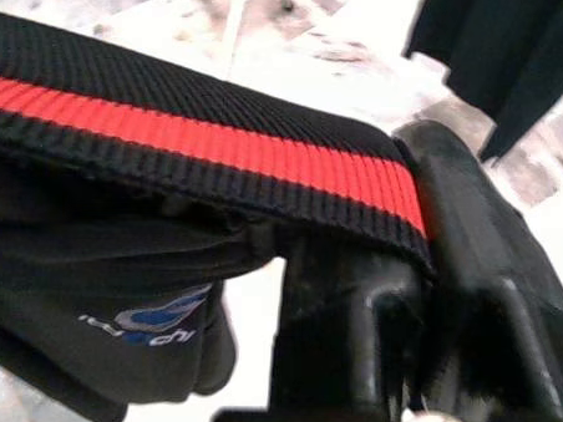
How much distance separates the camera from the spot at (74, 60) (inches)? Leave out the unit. 2.8
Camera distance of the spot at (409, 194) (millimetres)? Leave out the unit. 65
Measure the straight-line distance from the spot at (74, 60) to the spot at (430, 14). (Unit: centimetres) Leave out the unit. 86.8
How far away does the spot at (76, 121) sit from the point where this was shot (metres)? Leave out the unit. 0.061
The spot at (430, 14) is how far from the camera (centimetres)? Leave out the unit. 82.3
